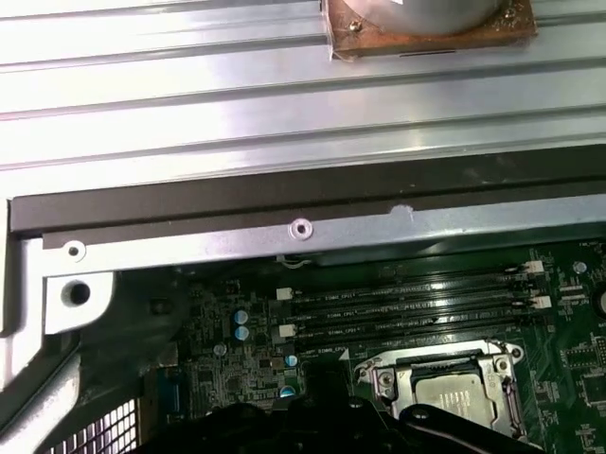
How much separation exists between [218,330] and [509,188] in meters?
0.183

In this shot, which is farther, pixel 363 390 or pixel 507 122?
pixel 507 122

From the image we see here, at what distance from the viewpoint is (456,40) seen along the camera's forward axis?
282 mm

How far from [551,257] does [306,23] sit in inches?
9.59

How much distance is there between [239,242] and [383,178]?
3.6 cm

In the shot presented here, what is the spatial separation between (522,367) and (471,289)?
0.180ft

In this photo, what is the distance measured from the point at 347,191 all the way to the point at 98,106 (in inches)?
9.88

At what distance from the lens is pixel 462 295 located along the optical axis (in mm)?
230

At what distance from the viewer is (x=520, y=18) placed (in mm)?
285

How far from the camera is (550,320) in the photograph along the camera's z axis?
0.230 meters

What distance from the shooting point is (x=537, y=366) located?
225 millimetres

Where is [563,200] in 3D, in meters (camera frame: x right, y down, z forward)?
(0.061, -0.007, 0.087)

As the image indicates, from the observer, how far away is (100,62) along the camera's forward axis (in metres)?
0.278

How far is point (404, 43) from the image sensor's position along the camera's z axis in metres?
0.280

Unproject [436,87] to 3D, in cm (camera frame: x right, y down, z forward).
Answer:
(10.1, -11.0, 28.2)

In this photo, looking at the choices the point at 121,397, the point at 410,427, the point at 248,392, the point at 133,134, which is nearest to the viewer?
the point at 410,427

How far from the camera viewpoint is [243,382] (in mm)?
219

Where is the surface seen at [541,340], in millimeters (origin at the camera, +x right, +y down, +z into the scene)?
(147, 66, 228)

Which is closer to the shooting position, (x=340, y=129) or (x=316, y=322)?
(x=316, y=322)

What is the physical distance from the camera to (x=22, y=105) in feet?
0.868

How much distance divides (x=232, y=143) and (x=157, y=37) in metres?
0.108

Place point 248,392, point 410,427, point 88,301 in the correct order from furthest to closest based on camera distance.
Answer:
point 248,392 > point 410,427 > point 88,301

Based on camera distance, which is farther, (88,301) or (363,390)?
(363,390)
